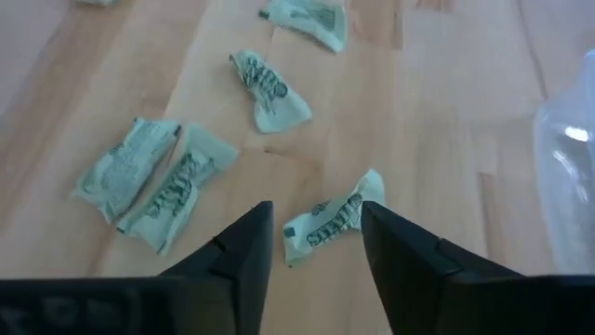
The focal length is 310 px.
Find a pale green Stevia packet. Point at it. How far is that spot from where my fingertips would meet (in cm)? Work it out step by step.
Where the fingertips would meet: pixel (325, 217), depth: about 10.9 cm
Pale green Stevia packet: pixel (110, 184), depth: about 13.3 cm
Forward = object depth - fingertip depth = 13.3 - 10.9 = 2.4 cm
Right of the fingertips: about -9.3 cm
Down from the fingertips: about -1.0 cm
Distance = sqrt(forward^2 + right^2 + down^2) = sqrt(2.4^2 + (-9.3)^2 + (-1.0)^2) = 9.7 cm
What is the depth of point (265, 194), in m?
0.150
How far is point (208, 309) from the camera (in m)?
0.044
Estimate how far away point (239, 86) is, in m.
0.174
